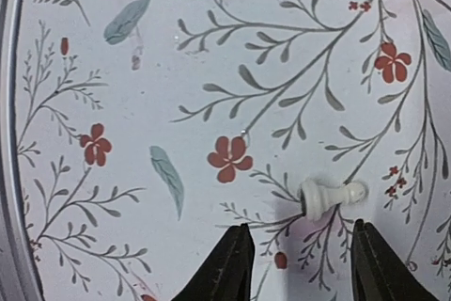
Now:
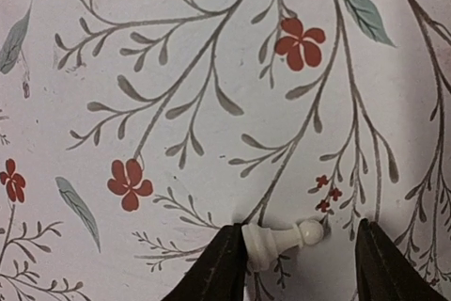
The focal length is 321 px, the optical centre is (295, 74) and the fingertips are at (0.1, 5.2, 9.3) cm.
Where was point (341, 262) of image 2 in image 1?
[394, 241]
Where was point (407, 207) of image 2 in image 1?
[450, 200]
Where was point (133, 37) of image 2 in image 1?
[259, 35]
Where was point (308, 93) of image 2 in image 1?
[394, 101]
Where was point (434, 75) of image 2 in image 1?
out of view
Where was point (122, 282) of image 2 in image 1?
[192, 250]
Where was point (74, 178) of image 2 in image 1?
[172, 148]
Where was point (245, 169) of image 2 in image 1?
[337, 155]
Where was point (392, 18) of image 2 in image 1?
out of view
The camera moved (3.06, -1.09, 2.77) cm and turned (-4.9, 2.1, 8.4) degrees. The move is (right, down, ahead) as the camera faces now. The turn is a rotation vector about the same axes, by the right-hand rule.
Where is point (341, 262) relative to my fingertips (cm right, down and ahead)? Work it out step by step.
Match in image 1: (394, 241)
Lens distortion: large, but it has little effect on this depth
Without the rotation = (394, 241) rotated by (4.9, -2.1, -8.4) degrees = (398, 192)
Shift in y = 192 - 262 = -70 px
Pixels from centre = 192 - 74 = 118 px
Depth = (focal length × move down - pixels from centre × move ahead) / shift = (321 × (-1.09) - 118 × 2.77) / (-70) = (-349.89 - 326.86) / (-70) = -676.75 / (-70) = 9.7 cm
Right of the camera ≈ 1.6 cm
Down from the camera ≈ 6.5 cm
Offset = (right, down, depth) - fingertips = (1.6, 6.5, 9.7) - (0.1, 5.2, 9.3) = (1.5, 1.3, 0.4) cm
Would closing now pinch that exact spot? maybe
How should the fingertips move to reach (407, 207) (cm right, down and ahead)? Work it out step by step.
Match in image 1: (450, 200)
Lens distortion: large, but it has little effect on this depth
Without the rotation = (450, 200) rotated by (4.9, -2.1, -8.4) degrees = (446, 146)
Shift in y = 146 - 207 = -61 px
Pixels from centre = 146 - 74 = 72 px
Depth = (focal length × move down - pixels from centre × move ahead) / shift = (321 × (-1.09) - 72 × 2.77) / (-61) = (-349.89 - 199.44) / (-61) = -549.33 / (-61) = 9.0 cm
Right of the camera ≈ 3.5 cm
Down from the camera ≈ 4.1 cm
Offset = (right, down, depth) - fingertips = (3.5, 4.1, 9.0) - (0.1, 5.2, 9.3) = (3.4, -1.1, -0.3) cm
Would closing now pinch that exact spot? maybe
